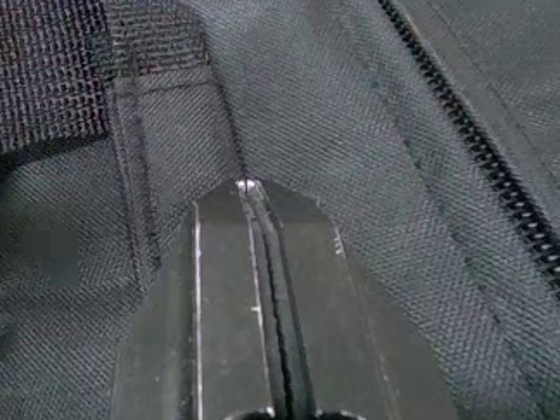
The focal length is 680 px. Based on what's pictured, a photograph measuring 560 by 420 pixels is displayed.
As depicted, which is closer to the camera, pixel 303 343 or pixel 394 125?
pixel 303 343

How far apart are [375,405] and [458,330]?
3.8 centimetres

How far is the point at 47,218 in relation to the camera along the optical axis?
0.110m

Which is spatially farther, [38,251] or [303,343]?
[38,251]

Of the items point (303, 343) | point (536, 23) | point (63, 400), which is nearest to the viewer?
point (303, 343)

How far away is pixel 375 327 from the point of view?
7.0 cm

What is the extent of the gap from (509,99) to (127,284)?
0.235 feet

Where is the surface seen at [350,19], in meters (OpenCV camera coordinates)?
(0.013, -0.036, 0.128)

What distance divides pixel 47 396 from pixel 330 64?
73mm

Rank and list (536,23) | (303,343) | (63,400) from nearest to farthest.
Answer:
(303,343), (63,400), (536,23)

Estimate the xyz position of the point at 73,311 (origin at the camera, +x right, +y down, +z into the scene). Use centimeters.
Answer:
(-3.2, 1.6, 10.3)

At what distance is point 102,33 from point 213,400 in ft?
0.276

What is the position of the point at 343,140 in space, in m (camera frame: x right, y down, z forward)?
(0.010, -0.012, 0.117)

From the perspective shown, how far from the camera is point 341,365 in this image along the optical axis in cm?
6.5

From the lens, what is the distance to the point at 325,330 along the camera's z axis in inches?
2.66

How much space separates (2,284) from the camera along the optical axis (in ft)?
0.347

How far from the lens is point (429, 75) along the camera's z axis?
0.395 feet

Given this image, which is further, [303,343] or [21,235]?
[21,235]

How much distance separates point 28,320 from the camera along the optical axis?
0.103 metres

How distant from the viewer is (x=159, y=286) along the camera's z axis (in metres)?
0.072

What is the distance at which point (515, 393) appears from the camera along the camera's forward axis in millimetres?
95

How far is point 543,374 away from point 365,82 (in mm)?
55

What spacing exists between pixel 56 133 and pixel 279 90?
0.040 metres
